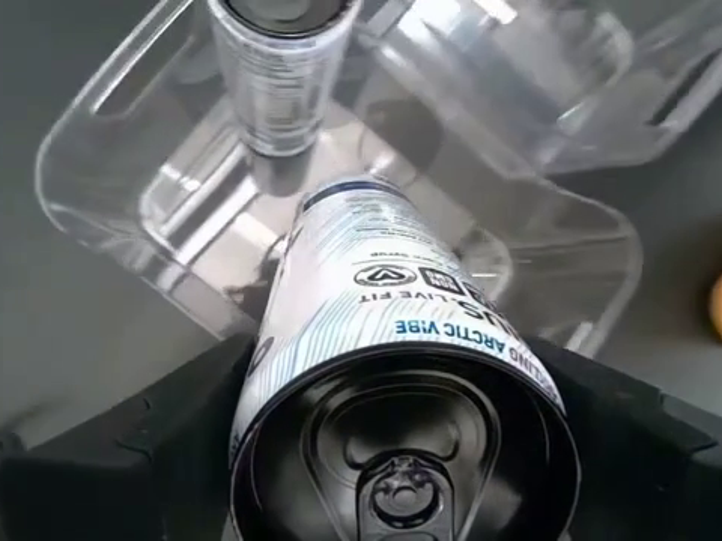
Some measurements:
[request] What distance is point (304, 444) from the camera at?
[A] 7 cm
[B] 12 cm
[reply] [A]
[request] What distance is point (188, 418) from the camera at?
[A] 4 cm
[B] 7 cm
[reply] [B]
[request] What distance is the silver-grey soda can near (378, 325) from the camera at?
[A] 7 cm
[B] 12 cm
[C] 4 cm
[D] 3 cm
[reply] [A]
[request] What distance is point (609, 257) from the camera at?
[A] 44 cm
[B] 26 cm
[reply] [B]
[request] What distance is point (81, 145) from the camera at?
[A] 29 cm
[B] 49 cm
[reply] [A]
